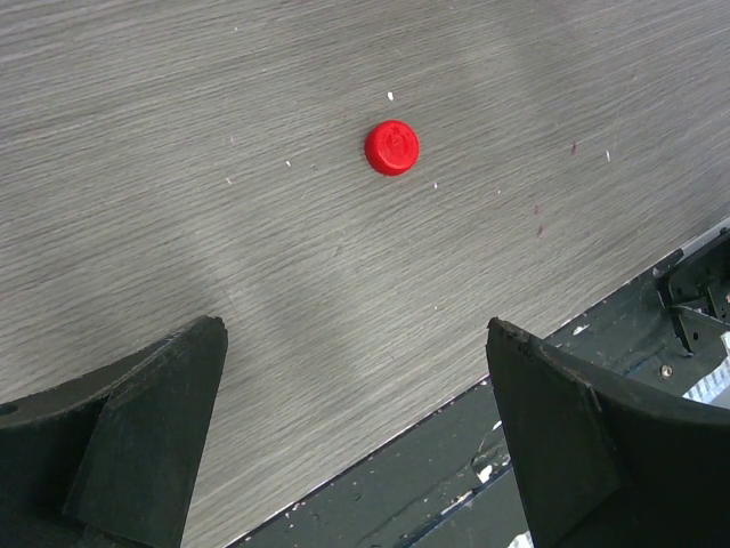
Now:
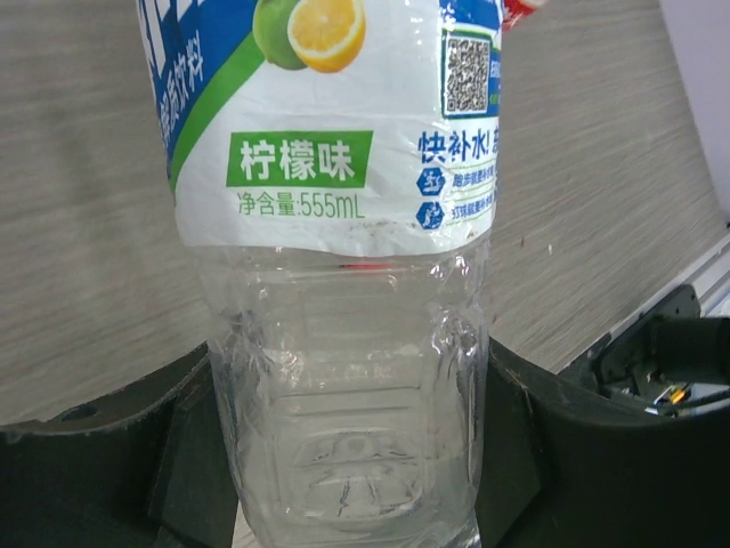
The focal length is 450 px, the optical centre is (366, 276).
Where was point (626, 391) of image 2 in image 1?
[700, 311]
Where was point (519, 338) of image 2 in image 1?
[569, 252]
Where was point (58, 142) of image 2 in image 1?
[78, 48]
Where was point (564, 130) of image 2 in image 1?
[628, 20]
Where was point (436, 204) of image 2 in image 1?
moved
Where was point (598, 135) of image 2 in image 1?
[674, 23]
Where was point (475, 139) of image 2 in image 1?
moved
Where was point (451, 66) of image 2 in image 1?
out of view
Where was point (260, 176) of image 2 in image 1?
out of view
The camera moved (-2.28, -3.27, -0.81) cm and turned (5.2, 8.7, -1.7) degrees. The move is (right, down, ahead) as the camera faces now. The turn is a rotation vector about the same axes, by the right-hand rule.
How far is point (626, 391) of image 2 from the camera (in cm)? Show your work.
Same point in image 1: (700, 311)
Lens distortion: small
Corrected for the turn = (700, 311) rotated by (-5.2, -8.7, 1.7) degrees = (606, 356)
Shift in y = 356 - 391 = -35 px
Pixels from centre = 356 - 276 = 80 px
Depth = (focal length × move down - pixels from centre × move ahead) / shift = (450 × (-3.27) - 80 × (-0.81)) / (-35) = (-1471.5 - (-64.8)) / (-35) = -1406.7 / (-35) = 40.2 cm
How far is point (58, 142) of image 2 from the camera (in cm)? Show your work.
Same point in image 1: (78, 48)
Lens distortion: small
Corrected for the turn = (78, 48) rotated by (-5.2, -8.7, 1.7) degrees = (-6, 65)
Shift in y = 65 - 142 = -77 px
Pixels from centre = 65 - 276 = -211 px
Depth = (focal length × move down - pixels from centre × move ahead) / shift = (450 × (-3.27) - (-211) × (-0.81)) / (-77) = (-1471.5 - 170.91) / (-77) = -1642.41 / (-77) = 21.3 cm
